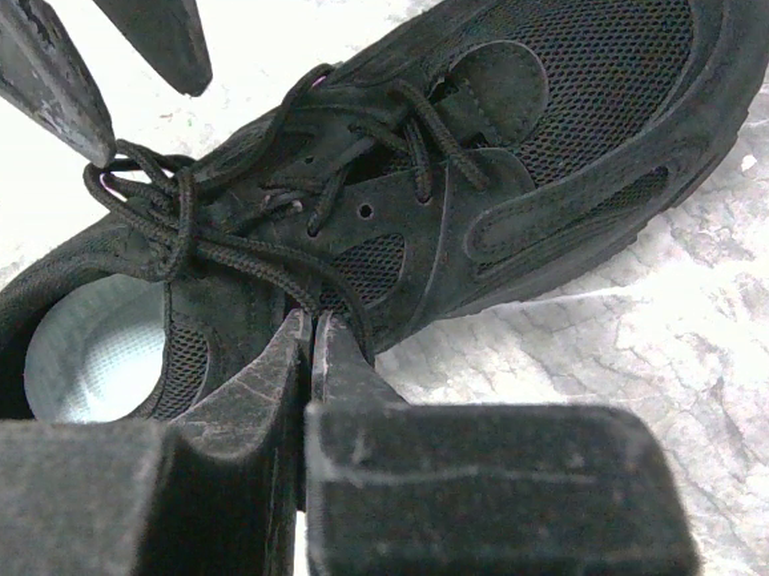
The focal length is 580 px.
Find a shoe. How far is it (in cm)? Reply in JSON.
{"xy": [463, 162], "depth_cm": 14.7}
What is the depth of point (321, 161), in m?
0.158
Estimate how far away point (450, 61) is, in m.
0.155
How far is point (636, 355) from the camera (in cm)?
19.7
